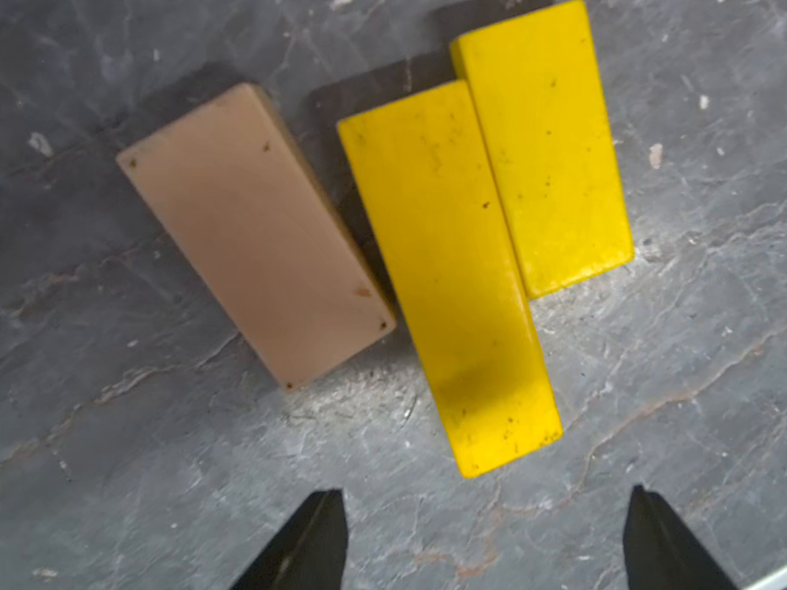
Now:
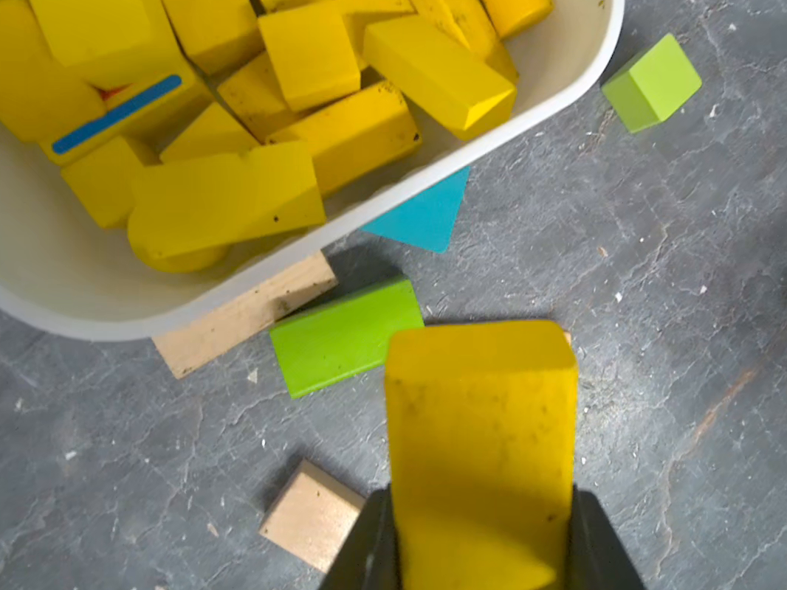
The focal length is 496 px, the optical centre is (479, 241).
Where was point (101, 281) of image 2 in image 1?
out of view
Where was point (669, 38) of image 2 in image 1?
out of view
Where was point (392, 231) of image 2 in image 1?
out of view
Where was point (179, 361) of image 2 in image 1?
out of view
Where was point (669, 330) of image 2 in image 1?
out of view
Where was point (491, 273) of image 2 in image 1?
out of view
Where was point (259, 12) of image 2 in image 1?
out of view
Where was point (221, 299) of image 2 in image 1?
out of view
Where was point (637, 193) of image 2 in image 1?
out of view
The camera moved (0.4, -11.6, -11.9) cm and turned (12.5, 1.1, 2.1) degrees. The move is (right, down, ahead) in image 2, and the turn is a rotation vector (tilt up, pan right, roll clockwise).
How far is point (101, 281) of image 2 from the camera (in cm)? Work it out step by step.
Match in image 1: out of view, so can't triangulate
Estimated depth ~ 17.5 cm
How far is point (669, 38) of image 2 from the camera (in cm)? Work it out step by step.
Match in image 1: out of view, so can't triangulate
Estimated depth ~ 23.7 cm
